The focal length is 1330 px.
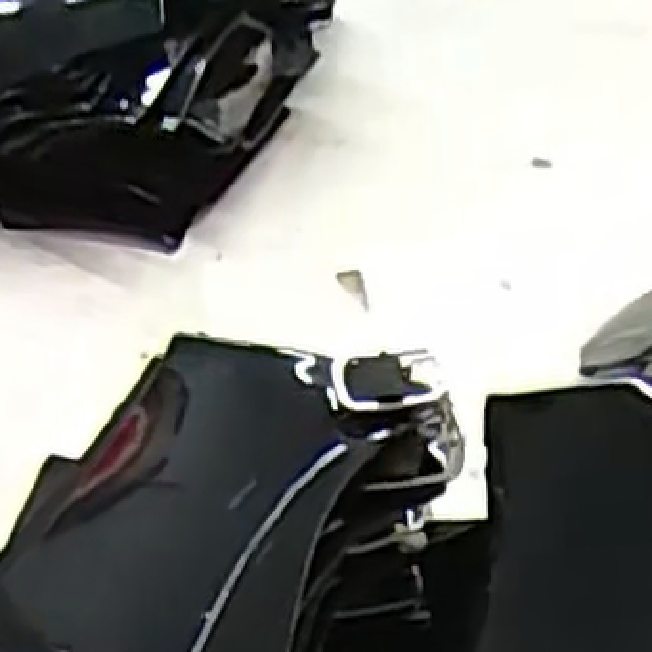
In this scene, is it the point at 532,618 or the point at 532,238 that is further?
the point at 532,238

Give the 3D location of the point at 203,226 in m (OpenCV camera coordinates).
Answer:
(-0.046, -0.037, 0.507)

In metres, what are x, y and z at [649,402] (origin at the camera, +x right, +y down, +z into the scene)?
(0.073, 0.018, 0.307)

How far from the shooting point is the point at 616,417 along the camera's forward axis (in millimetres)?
305

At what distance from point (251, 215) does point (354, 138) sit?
80 mm

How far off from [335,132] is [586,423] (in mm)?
301

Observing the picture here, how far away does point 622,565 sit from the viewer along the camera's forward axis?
1.049ft

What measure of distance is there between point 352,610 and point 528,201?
0.956 feet

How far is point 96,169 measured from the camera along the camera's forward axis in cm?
51.1

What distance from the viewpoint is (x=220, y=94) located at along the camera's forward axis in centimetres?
55.5

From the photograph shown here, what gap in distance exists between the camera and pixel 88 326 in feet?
1.57

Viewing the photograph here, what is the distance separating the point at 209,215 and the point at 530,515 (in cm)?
22.9

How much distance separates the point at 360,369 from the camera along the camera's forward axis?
0.30m

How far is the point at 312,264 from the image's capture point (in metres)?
0.50

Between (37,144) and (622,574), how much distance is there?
11.53 inches

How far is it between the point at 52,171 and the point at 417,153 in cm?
15.6

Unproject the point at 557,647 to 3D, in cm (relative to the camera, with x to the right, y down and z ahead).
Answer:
(5.8, 8.0, 32.9)

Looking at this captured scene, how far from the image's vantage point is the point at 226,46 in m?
0.55

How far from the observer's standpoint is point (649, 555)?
31.7cm
